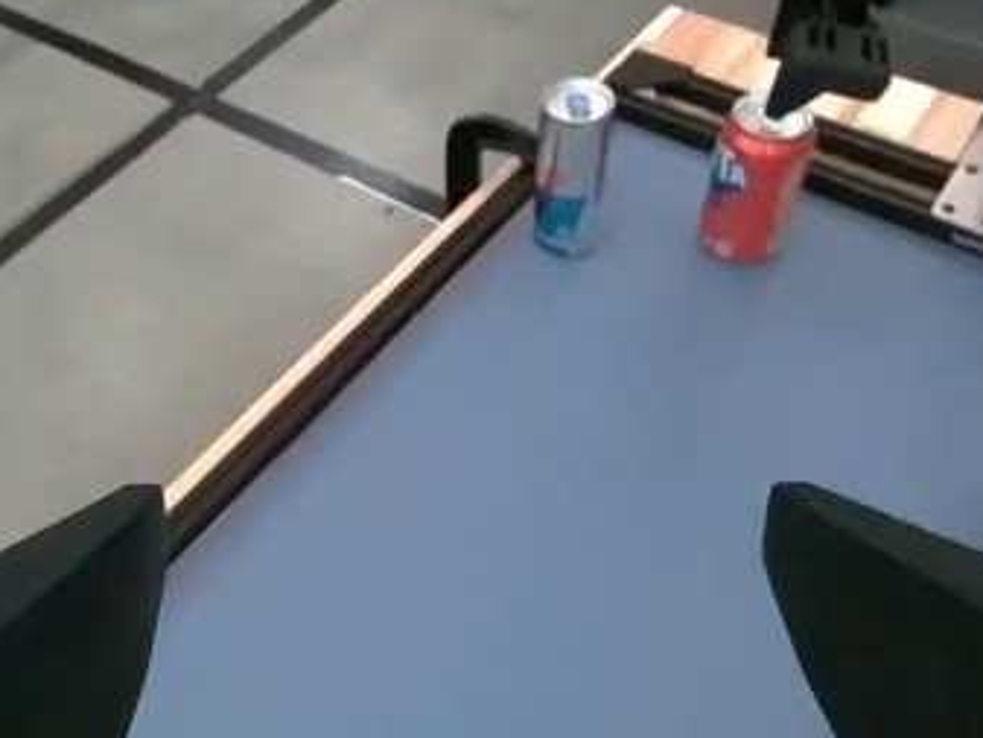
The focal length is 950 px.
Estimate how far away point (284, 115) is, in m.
2.33
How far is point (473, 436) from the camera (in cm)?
66.0
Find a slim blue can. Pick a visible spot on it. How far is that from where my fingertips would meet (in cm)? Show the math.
Where the fingertips would meet: at (466, 528), depth ≈ 11.0 cm
Slim blue can: at (581, 103), depth ≈ 68.2 cm
Ahead = object depth − fingertip depth = 68.2 − 11.0 = 57.2 cm
Right of the fingertips ≈ 13.7 cm
Down from the fingertips ≈ -20.7 cm
Distance = √(ahead² + right² + down²) = √(57.2² + 13.7² + (-20.7)²) = 62.4 cm
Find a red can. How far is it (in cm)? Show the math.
Position in the image: (762, 150)
Edge pixels: (708, 166), (797, 195)
Span in the image = √((797 − 708)² + (195 − 166)²) = 94 px
True span ≈ 6.7 cm
Distance = focal length × true span / span in the image = 950 × 6.7 / 94 = 67.7 cm
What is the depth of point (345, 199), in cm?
210.8
